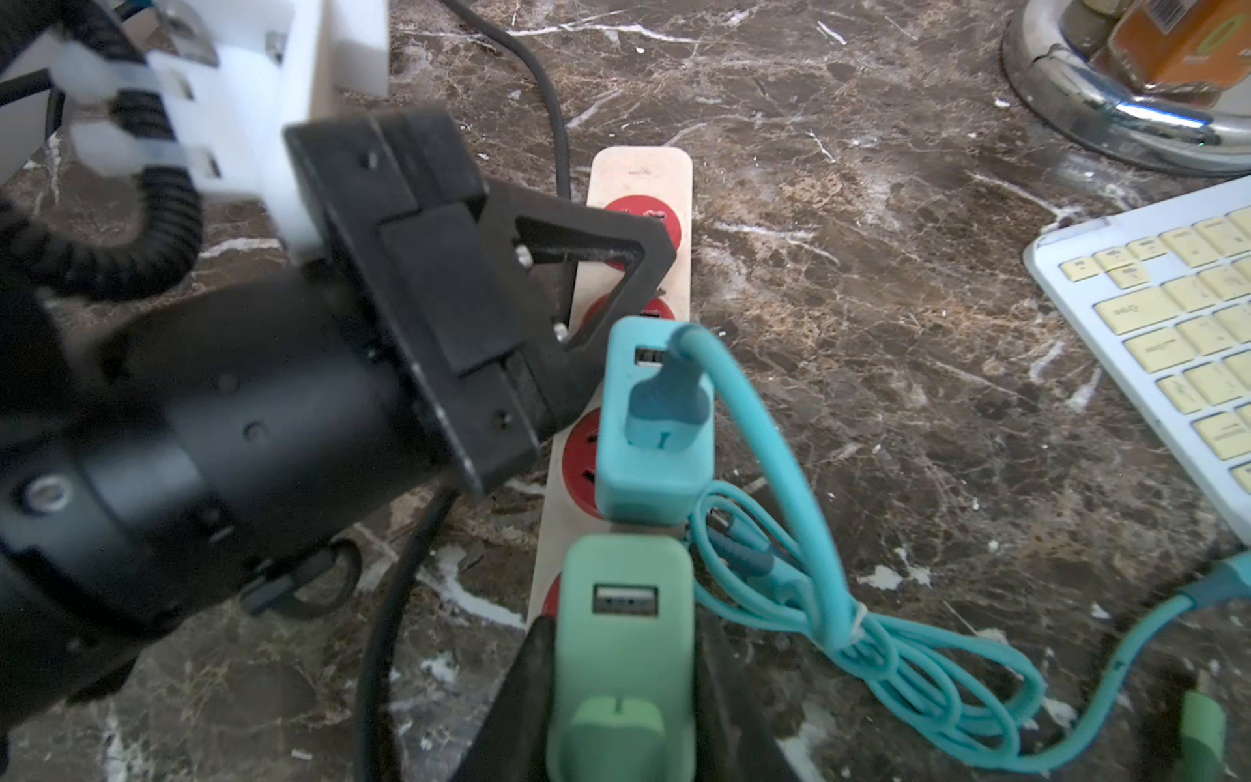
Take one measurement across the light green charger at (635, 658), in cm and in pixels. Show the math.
Physical size ≈ 2.4 cm
Edge pixels: (555, 658), (693, 658)
Size in pixels = 693 - 555 = 138 px
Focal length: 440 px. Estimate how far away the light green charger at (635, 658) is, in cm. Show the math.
Depth = focal length * physical size / size in pixels = 440 * 2.4 / 138 = 7.7 cm
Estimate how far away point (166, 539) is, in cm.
7.2
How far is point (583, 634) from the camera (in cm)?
7.8
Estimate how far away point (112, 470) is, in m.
0.070
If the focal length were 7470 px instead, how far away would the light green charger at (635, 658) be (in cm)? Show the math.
Depth = focal length * physical size / size in pixels = 7470 * 2.4 / 138 = 129.9 cm
